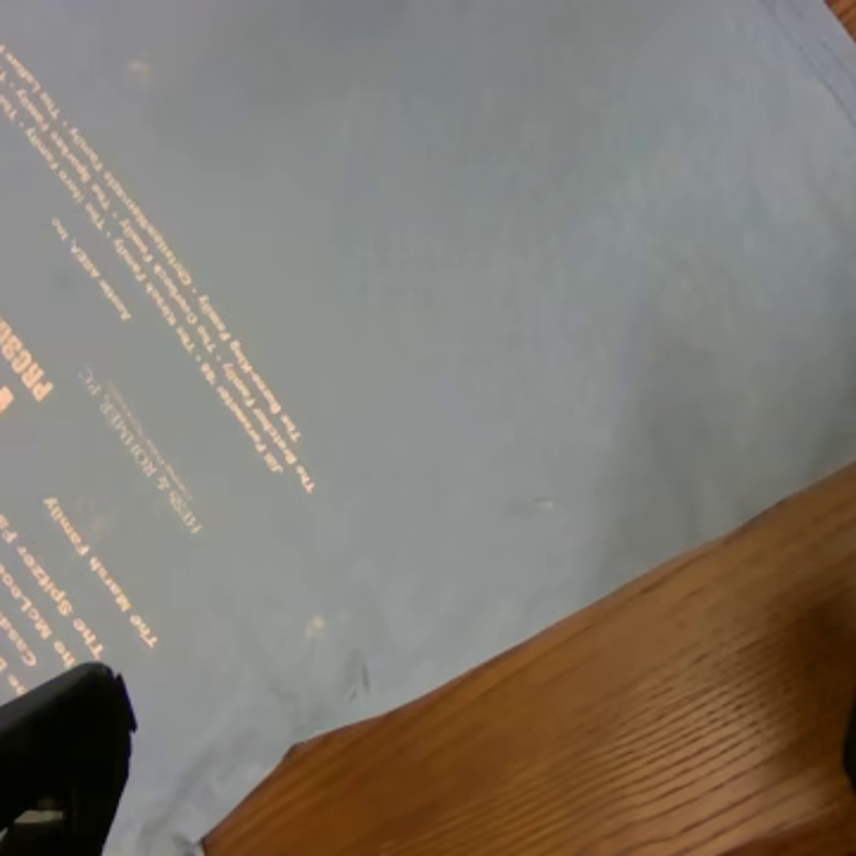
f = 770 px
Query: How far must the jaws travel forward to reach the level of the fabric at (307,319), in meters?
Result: Still 0.231 meters.
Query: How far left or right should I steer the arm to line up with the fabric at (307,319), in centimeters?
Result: Best guess: 7.5 centimeters to the left.
